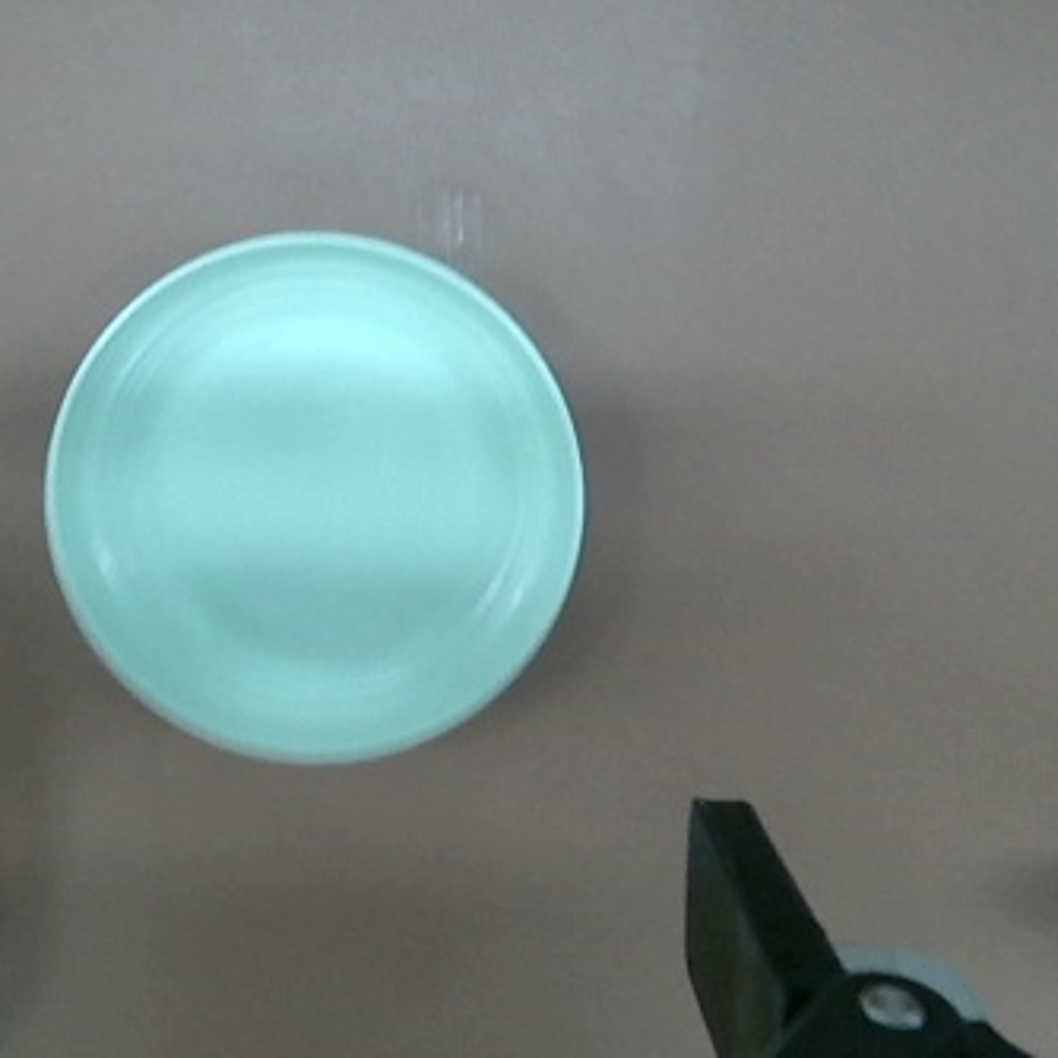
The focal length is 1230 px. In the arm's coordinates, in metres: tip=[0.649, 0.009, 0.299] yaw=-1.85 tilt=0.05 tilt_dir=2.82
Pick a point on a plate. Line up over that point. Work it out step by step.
Plate: pixel (315, 489)
Spot straight below the gripper: (381, 413)
Gap right in the picture ~ -0.026 m
Gap up in the picture ~ -0.029 m
Picture right, in the arm's axes = (cos(yaw), sin(yaw)) = (cos(-1.85), sin(-1.85)) = (-0.276, -0.961)
Picture up, in the arm's axes = (-sin(yaw), cos(yaw)) = (0.961, -0.276)
Move = gap right * picture right + gap up * picture up = -0.026 * (-0.276, -0.961) + (-0.029) * (0.961, -0.276) = (-0.021, 0.033) m
New position = tip + move = (0.649, 0.009) + (-0.021, 0.033) = (0.628, 0.042) m
Distance to move = sqrt((-0.021)**2 + 0.033**2) = 0.039 m
Lined up to begin with (within 0.02 m)? 0.039 >= 0.02, so no
